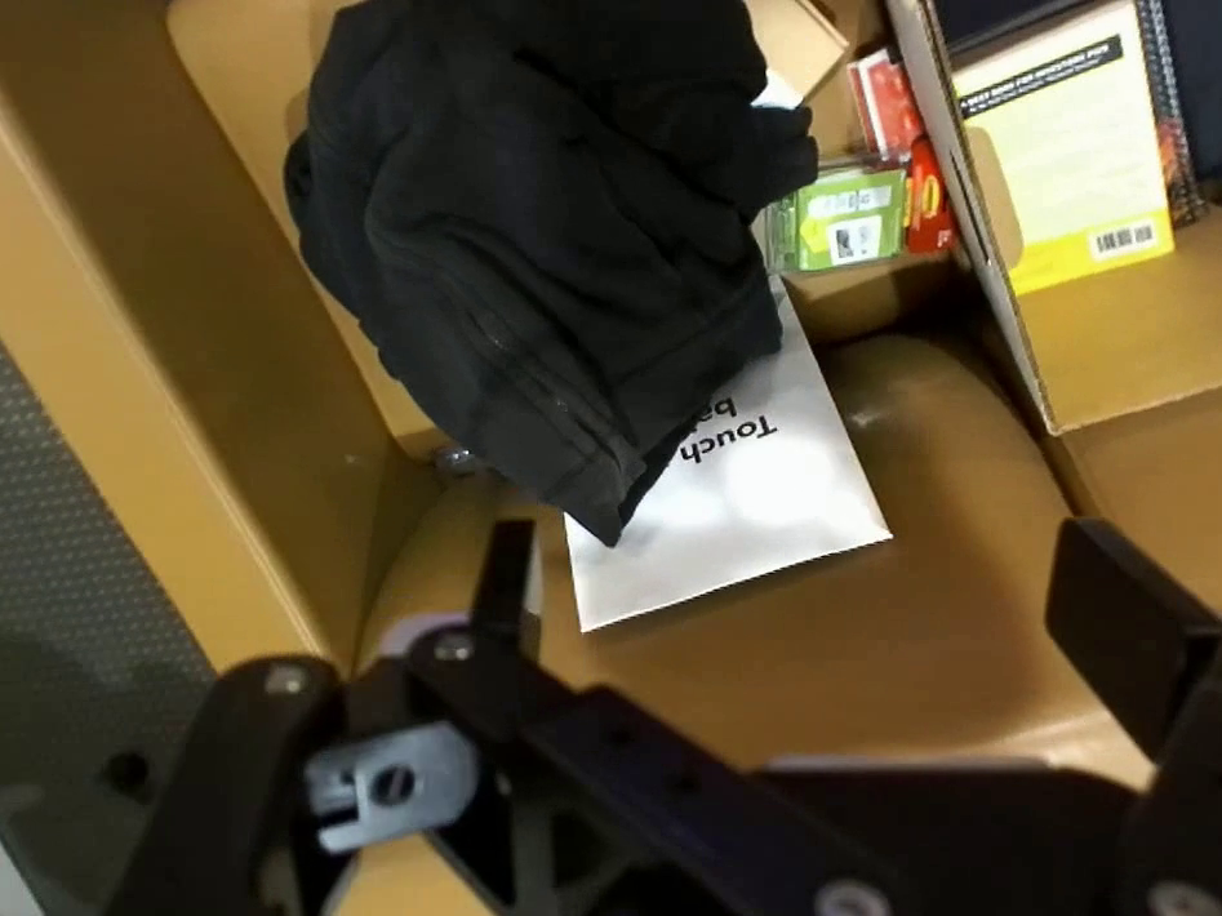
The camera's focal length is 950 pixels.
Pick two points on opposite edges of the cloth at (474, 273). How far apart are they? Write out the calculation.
Real size ≈ 34.8 cm
Edges: (312, 273), (768, 273)
Apparent size = 768 - 312 = 456 px
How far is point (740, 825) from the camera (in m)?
0.078
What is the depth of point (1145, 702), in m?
0.134
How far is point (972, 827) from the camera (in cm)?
8.9
